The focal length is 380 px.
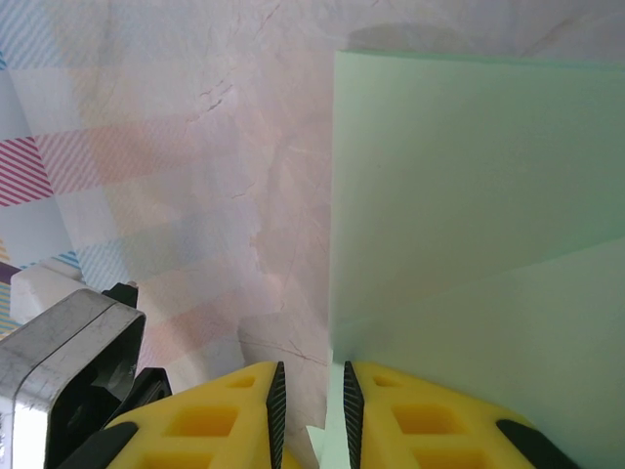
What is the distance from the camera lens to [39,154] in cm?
52.6

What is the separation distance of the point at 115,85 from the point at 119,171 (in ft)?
0.186

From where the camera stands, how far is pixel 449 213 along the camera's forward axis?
0.063 m

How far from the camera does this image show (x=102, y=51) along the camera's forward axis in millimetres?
173

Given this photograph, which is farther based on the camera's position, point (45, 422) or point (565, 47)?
point (45, 422)

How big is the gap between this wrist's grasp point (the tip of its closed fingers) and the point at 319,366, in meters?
0.021

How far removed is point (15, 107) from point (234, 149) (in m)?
0.552

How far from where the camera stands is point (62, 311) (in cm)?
11.3

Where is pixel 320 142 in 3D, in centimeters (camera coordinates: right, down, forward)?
(0.3, -2.0, 8.2)

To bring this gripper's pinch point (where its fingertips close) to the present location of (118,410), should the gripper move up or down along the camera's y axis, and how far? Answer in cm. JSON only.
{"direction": "down", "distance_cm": 3.8}

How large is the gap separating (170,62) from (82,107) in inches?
5.95

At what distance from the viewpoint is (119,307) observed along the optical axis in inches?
4.81

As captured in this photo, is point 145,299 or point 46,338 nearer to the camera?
point 46,338

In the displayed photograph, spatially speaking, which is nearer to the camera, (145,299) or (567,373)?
(567,373)

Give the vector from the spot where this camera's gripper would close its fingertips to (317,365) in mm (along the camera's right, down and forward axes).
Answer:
(1, 4, 22)

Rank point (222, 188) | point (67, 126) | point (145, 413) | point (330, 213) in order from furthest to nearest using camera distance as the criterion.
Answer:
point (67, 126) → point (222, 188) → point (330, 213) → point (145, 413)

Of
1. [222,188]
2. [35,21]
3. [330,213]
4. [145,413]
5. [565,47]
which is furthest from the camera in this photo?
[35,21]

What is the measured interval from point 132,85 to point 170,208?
0.053 meters

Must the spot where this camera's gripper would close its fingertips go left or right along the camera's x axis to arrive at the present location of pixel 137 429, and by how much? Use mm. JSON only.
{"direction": "left", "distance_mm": 29}

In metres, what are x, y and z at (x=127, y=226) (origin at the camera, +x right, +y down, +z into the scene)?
(-0.116, -0.006, 0.245)

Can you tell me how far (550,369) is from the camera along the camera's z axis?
0.059 metres

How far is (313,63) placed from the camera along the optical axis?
0.250ft

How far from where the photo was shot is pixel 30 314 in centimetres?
12.3

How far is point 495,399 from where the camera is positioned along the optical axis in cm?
6.8

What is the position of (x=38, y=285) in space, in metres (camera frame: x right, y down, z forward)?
(-0.092, 0.017, 0.130)

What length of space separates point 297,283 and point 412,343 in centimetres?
3.9

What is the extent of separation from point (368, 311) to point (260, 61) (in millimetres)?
63
